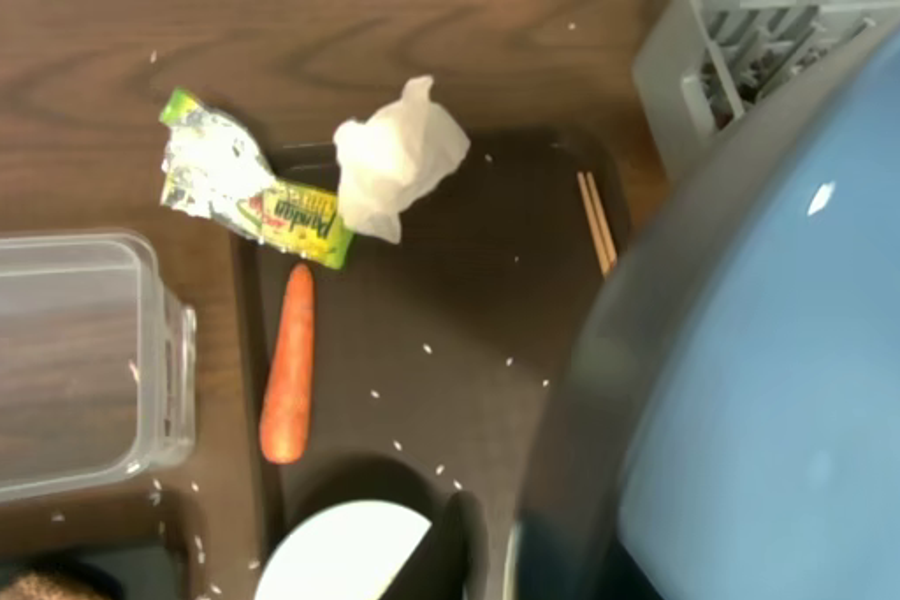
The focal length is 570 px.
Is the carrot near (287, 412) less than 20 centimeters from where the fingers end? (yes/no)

No.

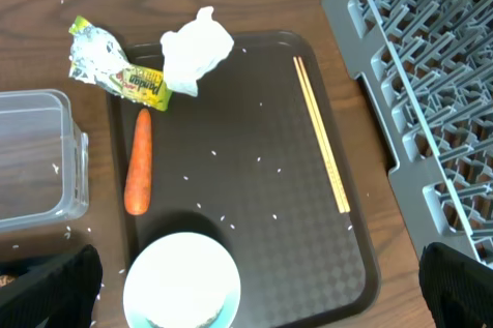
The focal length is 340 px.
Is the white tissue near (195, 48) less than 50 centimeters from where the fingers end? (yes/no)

Yes.

